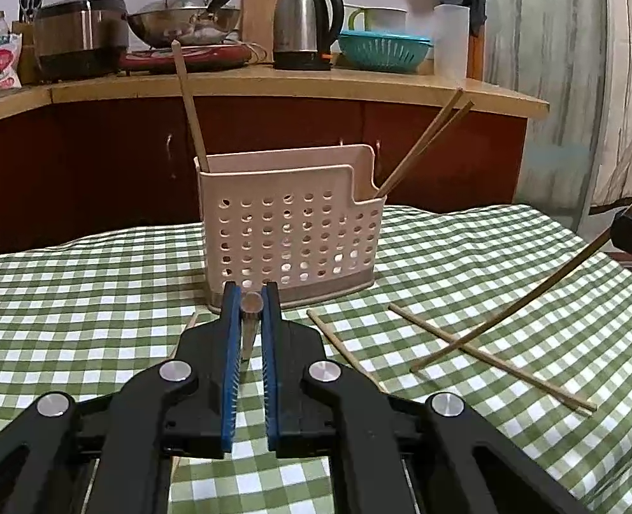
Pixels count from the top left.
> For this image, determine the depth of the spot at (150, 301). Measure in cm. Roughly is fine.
Approx. 39cm
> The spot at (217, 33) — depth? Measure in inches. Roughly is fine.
Approx. 34in
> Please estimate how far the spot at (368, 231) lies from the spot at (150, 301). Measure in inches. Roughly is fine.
Approx. 9in
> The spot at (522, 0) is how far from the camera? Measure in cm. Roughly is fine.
Approx. 121cm
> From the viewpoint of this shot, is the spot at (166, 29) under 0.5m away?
No
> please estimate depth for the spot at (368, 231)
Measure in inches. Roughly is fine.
Approx. 16in
